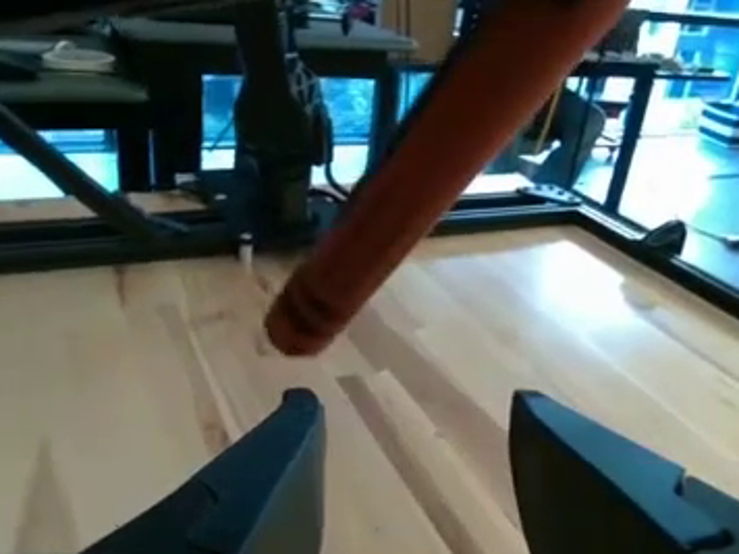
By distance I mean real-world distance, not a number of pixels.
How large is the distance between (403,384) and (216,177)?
1.300 ft

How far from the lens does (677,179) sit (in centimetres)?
415.8

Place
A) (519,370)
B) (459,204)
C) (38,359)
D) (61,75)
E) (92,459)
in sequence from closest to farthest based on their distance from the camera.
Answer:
1. (92,459)
2. (38,359)
3. (519,370)
4. (459,204)
5. (61,75)

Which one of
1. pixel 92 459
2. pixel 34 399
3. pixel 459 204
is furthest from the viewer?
pixel 459 204

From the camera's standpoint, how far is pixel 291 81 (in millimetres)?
588

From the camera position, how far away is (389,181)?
0.193 feet

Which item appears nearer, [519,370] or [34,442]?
[34,442]

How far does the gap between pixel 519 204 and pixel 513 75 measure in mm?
815

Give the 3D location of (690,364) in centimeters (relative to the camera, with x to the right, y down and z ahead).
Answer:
(26.6, 7.2, 55.7)

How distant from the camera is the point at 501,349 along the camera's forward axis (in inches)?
21.67

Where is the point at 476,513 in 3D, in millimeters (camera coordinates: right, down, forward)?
(61, 135, 381)

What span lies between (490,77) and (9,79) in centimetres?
104.6

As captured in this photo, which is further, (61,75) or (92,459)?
(61,75)

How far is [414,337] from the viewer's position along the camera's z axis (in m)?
0.554

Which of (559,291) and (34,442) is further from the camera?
(559,291)

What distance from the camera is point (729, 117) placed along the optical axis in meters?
5.038

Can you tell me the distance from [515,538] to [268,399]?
0.185 m

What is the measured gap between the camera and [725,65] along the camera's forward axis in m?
5.144

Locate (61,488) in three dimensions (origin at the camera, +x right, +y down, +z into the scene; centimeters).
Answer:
(-17.0, 11.7, 36.5)

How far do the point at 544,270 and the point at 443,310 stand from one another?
155 mm

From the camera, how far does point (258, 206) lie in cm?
67.6

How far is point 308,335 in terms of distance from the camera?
0.238 feet

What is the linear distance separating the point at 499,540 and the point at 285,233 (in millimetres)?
388
